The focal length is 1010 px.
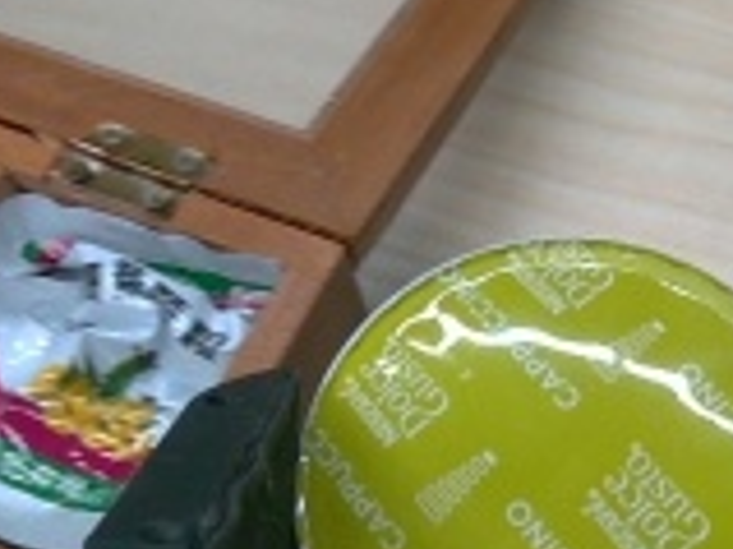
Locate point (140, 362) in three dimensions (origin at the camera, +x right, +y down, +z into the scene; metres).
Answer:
(-0.036, 0.015, 0.166)

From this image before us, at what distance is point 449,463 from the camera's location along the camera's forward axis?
0.087 m

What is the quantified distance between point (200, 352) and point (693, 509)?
0.329 feet

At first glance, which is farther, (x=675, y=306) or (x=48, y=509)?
(x=48, y=509)

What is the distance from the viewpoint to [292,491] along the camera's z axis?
89mm

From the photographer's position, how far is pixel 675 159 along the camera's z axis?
22.2 centimetres

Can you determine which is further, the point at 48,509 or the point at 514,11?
the point at 514,11

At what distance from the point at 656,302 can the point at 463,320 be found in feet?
0.057

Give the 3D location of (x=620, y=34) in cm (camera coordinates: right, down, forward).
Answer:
(6.2, -5.7, 24.3)

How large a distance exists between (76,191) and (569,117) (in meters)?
0.113

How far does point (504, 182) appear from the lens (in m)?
0.227

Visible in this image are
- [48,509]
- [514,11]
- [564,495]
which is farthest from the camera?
[514,11]

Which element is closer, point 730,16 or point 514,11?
point 514,11

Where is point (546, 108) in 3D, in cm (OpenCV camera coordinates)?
(4.2, -3.8, 23.5)

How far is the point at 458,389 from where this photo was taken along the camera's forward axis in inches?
3.48

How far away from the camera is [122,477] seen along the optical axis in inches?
6.04

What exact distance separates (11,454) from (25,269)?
37 millimetres

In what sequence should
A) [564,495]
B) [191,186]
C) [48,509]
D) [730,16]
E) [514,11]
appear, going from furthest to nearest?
[730,16] > [514,11] > [191,186] > [48,509] > [564,495]

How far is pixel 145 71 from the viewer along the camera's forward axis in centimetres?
26.0

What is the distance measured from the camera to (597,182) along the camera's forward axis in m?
0.223

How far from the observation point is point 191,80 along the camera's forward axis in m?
0.256

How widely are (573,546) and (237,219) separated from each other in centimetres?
9.8

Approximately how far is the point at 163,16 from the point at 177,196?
11.0cm
